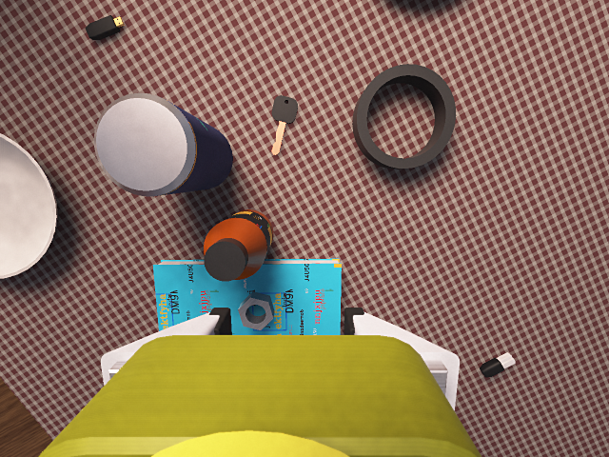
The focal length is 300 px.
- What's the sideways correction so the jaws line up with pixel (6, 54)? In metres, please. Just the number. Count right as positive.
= -0.29
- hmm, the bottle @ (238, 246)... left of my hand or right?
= left
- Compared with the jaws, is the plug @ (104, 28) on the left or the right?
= left
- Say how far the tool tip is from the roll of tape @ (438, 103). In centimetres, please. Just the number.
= 27
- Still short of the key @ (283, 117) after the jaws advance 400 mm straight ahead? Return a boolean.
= False
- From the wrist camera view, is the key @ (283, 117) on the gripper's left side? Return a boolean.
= True
